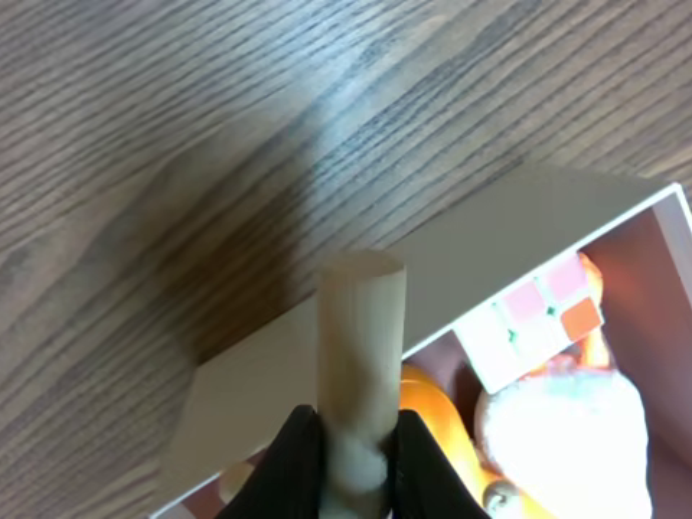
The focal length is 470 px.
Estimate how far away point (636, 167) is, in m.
0.237
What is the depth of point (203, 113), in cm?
20.1
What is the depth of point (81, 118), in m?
0.195
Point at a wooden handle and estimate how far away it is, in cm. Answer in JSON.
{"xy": [362, 276], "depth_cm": 7.8}
